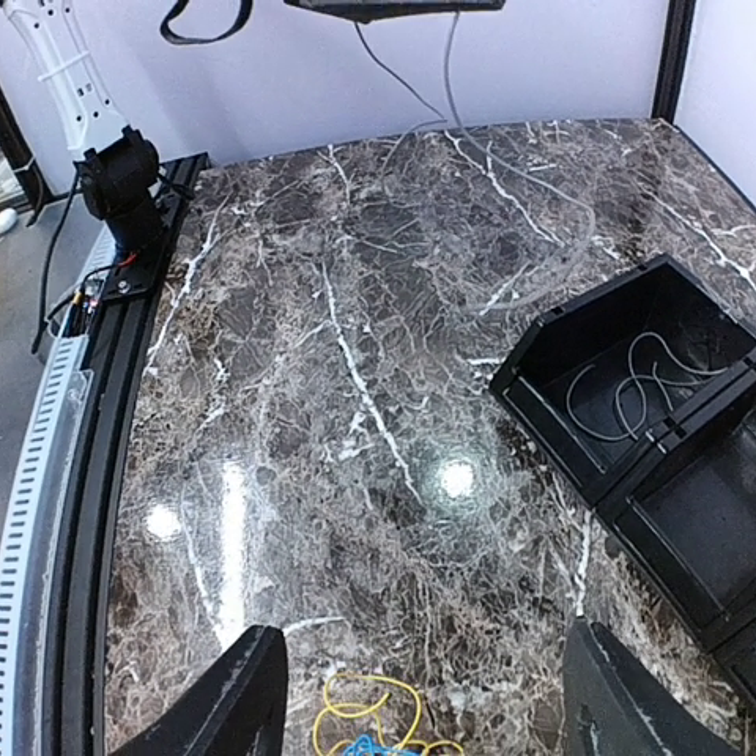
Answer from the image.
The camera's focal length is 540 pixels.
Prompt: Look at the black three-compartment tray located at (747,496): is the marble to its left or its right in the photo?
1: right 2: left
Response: 2

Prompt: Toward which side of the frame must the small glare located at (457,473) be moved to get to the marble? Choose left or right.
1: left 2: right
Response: 1

